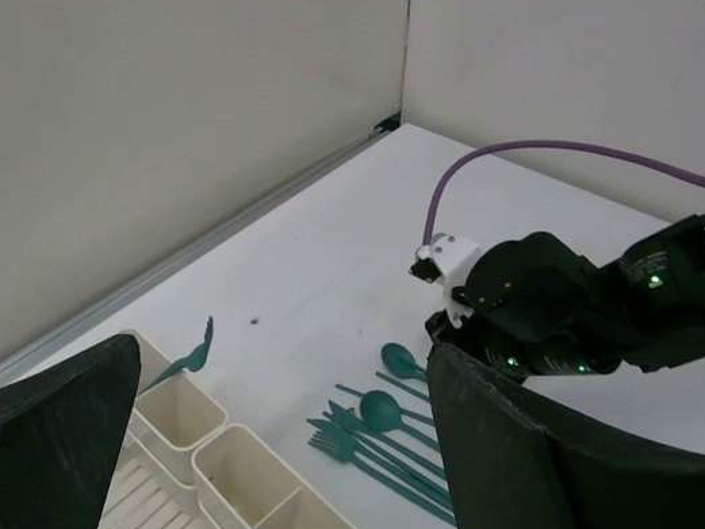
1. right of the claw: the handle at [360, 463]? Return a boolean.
True
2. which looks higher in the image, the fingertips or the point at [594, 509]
The fingertips are higher in the image.
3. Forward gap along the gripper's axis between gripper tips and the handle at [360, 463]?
11.8 cm along the approach axis.
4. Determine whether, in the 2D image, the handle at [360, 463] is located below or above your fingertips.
The handle at [360, 463] appears below the fingertips in the 2D image.
